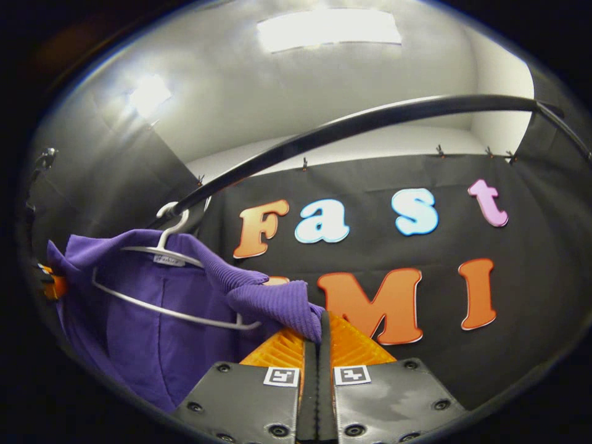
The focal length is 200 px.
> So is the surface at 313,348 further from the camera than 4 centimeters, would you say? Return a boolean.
True
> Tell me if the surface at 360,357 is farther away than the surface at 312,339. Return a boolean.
False
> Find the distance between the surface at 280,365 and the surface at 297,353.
1.4 centimeters.
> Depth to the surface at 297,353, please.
8.3 centimeters.
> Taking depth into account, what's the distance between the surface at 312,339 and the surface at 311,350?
1.0 centimeters.
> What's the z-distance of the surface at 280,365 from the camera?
7.2 centimeters.
